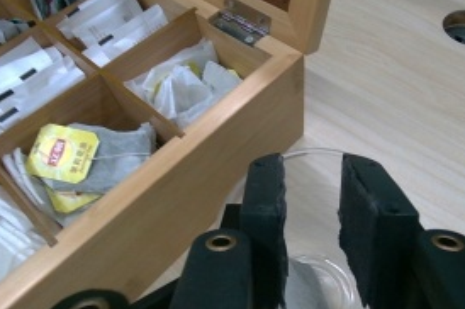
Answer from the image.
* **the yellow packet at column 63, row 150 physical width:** 3 centimeters
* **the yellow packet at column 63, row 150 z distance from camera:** 19 centimeters
